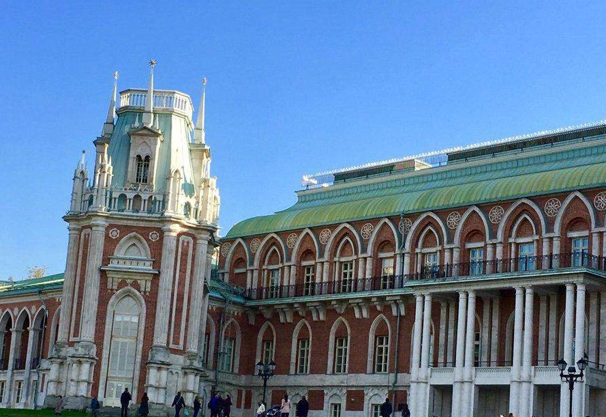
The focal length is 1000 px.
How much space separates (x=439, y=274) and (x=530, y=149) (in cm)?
1011

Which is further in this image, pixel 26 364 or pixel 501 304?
pixel 26 364

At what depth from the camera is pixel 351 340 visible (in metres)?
58.2

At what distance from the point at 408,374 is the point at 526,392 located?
27.5ft

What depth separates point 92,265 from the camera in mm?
52979

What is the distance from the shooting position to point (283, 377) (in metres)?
60.5

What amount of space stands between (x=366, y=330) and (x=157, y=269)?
12.9m

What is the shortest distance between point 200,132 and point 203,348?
12803 millimetres

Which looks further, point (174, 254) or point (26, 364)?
point (26, 364)

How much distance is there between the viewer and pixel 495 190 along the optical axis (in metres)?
55.9

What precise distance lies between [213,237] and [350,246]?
9.42m

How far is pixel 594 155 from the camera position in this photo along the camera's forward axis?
5597cm

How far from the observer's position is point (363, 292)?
57501mm

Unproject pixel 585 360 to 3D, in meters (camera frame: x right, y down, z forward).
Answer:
(11.35, 6.12, 40.00)

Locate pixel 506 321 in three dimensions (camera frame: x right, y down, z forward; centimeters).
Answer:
(1039, 582, 5108)

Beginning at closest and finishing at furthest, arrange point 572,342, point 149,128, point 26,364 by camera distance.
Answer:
point 572,342
point 149,128
point 26,364

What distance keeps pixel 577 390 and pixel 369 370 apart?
47.4 feet

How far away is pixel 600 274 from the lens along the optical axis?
47484mm

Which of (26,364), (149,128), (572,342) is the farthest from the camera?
(26,364)

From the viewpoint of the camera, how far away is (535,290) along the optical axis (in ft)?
160

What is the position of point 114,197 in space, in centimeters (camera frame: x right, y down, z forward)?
(-1033, -58, 5459)

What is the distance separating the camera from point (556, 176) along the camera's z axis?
53.7 meters

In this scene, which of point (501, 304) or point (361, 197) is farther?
point (361, 197)
